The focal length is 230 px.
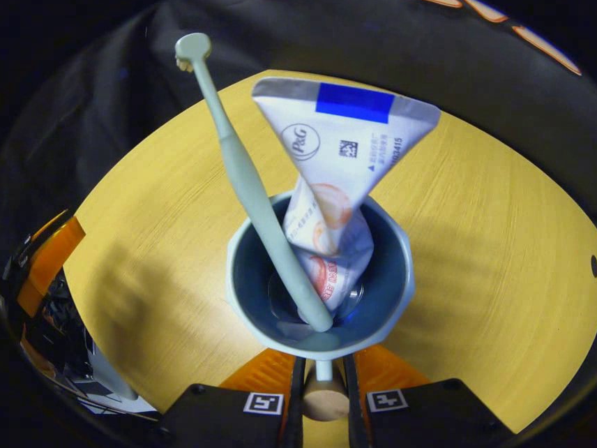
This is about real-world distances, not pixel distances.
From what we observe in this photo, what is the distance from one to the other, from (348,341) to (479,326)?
0.185m

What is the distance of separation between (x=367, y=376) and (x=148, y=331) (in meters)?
0.241

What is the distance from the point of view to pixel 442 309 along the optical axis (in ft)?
0.541

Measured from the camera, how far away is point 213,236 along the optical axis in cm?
23.5

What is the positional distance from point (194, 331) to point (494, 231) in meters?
0.360

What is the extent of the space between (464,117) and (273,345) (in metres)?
0.544

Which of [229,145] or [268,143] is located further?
[268,143]

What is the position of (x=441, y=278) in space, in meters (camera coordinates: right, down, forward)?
(0.138, 0.059, 0.181)

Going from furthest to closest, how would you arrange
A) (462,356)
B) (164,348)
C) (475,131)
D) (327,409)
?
1. (475,131)
2. (164,348)
3. (462,356)
4. (327,409)

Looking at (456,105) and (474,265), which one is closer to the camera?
(474,265)

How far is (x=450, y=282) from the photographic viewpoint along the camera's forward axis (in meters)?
0.177

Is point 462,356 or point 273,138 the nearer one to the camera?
point 462,356

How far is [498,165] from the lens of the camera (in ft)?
0.812

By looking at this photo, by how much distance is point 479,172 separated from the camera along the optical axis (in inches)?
9.56

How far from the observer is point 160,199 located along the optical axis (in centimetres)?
27.4

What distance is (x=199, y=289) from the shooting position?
206mm

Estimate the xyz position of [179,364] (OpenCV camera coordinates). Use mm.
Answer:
(-131, 160, 165)

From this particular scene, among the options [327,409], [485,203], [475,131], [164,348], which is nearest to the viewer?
[327,409]

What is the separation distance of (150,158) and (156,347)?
35.1 cm

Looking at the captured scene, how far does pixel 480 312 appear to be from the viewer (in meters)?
0.154

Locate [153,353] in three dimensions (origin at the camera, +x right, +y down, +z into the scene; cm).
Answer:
(-17.0, 15.7, 17.1)

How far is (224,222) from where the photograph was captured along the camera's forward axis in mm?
242

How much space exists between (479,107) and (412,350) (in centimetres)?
50.4
